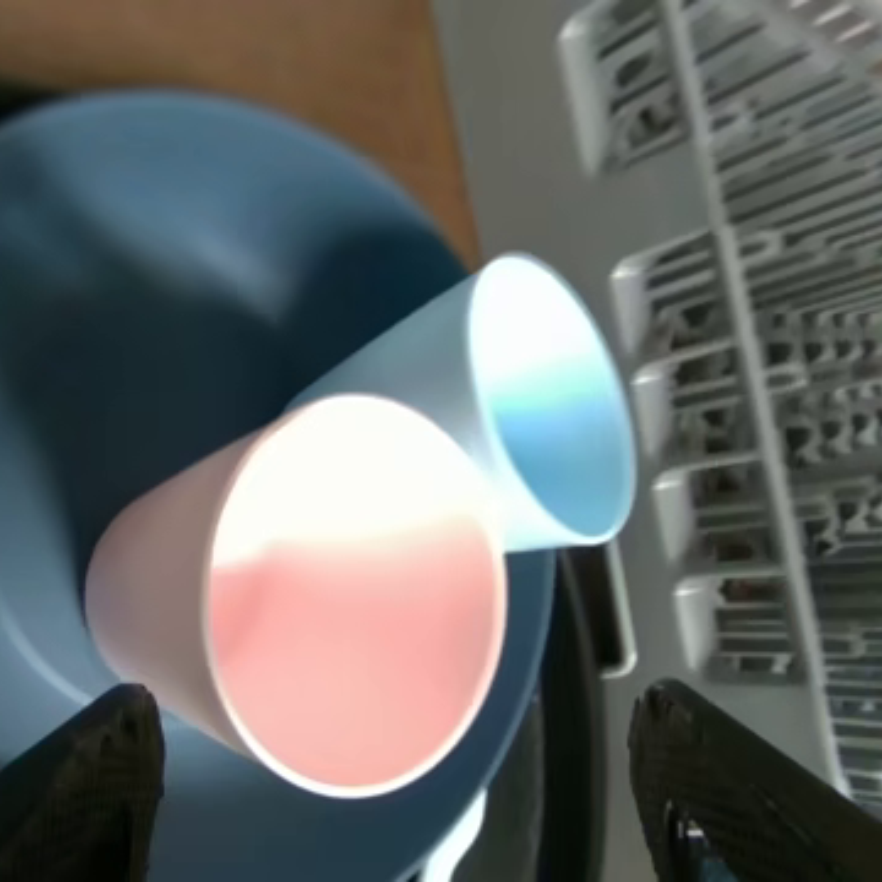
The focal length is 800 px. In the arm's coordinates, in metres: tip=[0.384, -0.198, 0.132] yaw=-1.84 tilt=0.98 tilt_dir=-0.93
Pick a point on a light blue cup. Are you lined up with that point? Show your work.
Light blue cup: pixel (545, 437)
Spot straight below the gripper: (27, 686)
Offset right in the picture: about 0.113 m
Offset up in the picture: about 0.069 m
Picture right, in the arm's axes = (cos(yaw), sin(yaw)) = (cos(-1.84), sin(-1.84)) = (-0.266, -0.964)
Picture up, in the arm's axes = (-sin(yaw), cos(yaw)) = (0.964, -0.266)
Move = offset right * picture right + offset up * picture up = 0.113 * (-0.266, -0.964) + 0.069 * (0.964, -0.266) = (0.036, -0.127) m
Goal = tip + move = (0.384, -0.198) + (0.036, -0.127) = (0.420, -0.325) m
Distance to move = sqrt(0.036^2 + (-0.127)^2) = 0.132 m
Lined up (within 0.02 m)? 0.132 >= 0.02, so no
